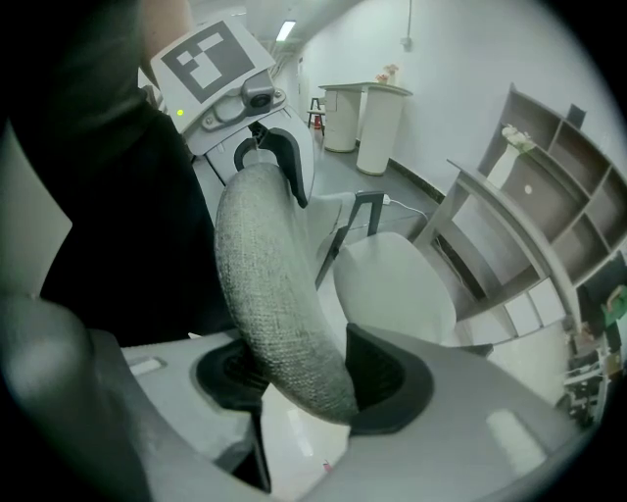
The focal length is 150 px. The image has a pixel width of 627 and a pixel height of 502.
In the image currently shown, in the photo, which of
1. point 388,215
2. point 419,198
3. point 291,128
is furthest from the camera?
point 419,198

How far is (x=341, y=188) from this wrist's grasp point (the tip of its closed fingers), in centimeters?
117.8

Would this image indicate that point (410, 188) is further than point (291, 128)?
Yes

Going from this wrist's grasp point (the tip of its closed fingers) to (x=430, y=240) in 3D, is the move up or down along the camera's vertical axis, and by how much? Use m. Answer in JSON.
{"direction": "up", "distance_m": 0.140}

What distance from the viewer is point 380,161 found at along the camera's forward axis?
1168 millimetres

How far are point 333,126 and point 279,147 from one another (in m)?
1.892

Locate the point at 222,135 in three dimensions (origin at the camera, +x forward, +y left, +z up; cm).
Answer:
(10.8, 8.9, 11.2)

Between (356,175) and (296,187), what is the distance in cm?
132.3

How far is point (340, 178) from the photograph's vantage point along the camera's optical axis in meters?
1.220

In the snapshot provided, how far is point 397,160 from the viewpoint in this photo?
1.326 meters

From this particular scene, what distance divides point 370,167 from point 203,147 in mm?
1450

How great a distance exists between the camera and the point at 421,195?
108.7cm

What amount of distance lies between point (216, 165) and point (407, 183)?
5.102ft

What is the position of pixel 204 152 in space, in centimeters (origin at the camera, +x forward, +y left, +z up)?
(10.8, 10.8, 9.6)

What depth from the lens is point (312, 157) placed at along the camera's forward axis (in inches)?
5.99

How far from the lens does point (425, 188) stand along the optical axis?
1.109m

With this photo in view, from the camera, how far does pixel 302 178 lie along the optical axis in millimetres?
159

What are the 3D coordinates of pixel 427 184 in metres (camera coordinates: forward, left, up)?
(1.081, -1.026, 0.601)

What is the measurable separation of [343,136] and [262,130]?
1.917 meters

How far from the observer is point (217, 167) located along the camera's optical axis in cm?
11.9

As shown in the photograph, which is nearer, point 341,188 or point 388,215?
point 388,215

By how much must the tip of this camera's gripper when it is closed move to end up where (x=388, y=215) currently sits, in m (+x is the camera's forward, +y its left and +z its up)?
(0.796, -0.496, 0.290)

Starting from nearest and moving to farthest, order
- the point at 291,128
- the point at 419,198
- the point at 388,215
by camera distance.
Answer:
the point at 291,128 < the point at 388,215 < the point at 419,198

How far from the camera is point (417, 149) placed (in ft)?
3.453

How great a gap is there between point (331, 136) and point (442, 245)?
5.615ft
